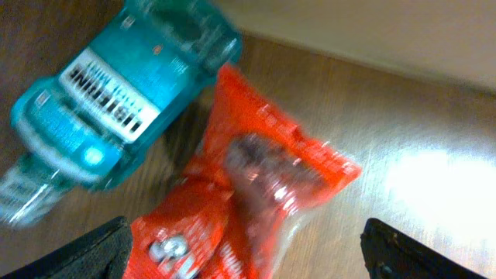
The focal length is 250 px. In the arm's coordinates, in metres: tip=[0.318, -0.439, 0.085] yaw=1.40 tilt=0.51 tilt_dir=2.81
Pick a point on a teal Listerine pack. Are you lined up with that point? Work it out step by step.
Teal Listerine pack: pixel (94, 112)
Where the gripper would land: (237, 202)
Error right in the image ≈ -0.082 m
Error up in the image ≈ 0.053 m
Image right, in the arm's axes = (cos(yaw), sin(yaw)) = (cos(1.40), sin(1.40)) = (0.170, 0.985)
Image up, in the arm's axes = (-sin(yaw), cos(yaw)) = (-0.985, 0.170)
Move = error right * image right + error up * image up = -0.082 * (0.170, 0.985) + 0.053 * (-0.985, 0.170) = (-0.066, -0.072) m
Goal = tip + move = (0.318, -0.439) + (-0.066, -0.072) = (0.252, -0.511) m
Length of the move = sqrt((-0.066)^2 + (-0.072)^2) = 0.098 m
Lined up (within 0.02 m)? 0.098 >= 0.02, so no
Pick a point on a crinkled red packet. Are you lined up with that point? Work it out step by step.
Crinkled red packet: pixel (264, 173)
Where the gripper would land: (237, 202)
Error right in the image ≈ 0.014 m
Error up in the image ≈ 0.019 m
Image right, in the arm's axes = (cos(yaw), sin(yaw)) = (cos(1.40), sin(1.40)) = (0.170, 0.985)
Image up, in the arm's axes = (-sin(yaw), cos(yaw)) = (-0.985, 0.170)
Move = error right * image right + error up * image up = 0.014 * (0.170, 0.985) + 0.019 * (-0.985, 0.170) = (-0.016, 0.017) m
Goal = tip + move = (0.318, -0.439) + (-0.016, 0.017) = (0.302, -0.422) m
Length of the move = sqrt((-0.016)^2 + 0.017^2) = 0.023 m
Lined up (within 0.02 m)? 0.023 >= 0.02, so no
